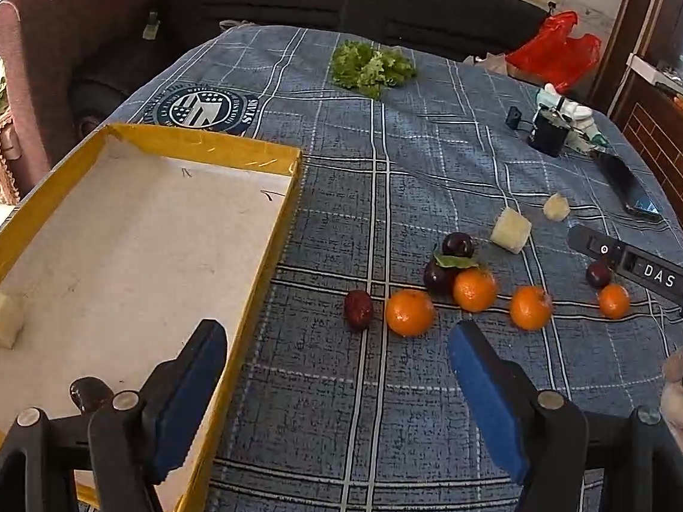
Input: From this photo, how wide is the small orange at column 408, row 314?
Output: 3.4 cm
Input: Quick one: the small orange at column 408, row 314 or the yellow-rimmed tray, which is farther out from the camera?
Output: the yellow-rimmed tray
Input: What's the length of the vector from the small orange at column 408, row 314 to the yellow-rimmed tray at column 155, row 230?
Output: 21.7 cm
